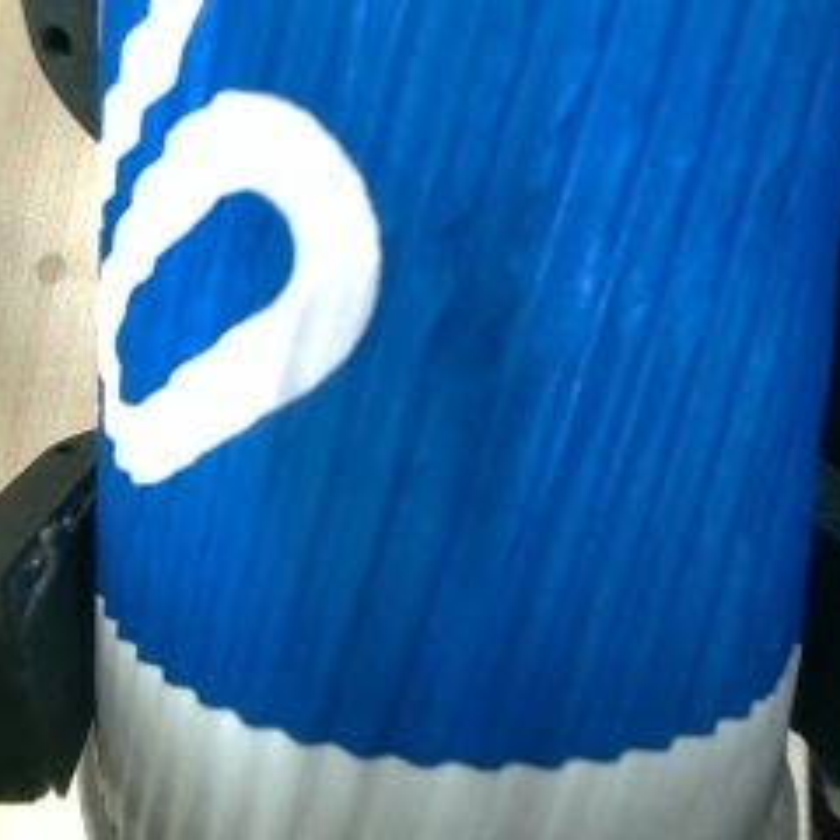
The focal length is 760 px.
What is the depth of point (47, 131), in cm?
16.3
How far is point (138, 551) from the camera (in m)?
0.057
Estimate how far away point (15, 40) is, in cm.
16.8
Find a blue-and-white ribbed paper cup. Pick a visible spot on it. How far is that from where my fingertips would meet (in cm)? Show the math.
Where the fingertips would meet: at (408, 470), depth ≈ 11.4 cm
Blue-and-white ribbed paper cup: at (474, 215), depth ≈ 4.6 cm
Forward = object depth - fingertip depth = 4.6 - 11.4 = -6.8 cm
Right of the fingertips ≈ -0.2 cm
Down from the fingertips ≈ -2.0 cm
Total distance = √(forward² + right² + down²) = √((-6.8)² + (-0.2)² + (-2.0)²) = 7.1 cm
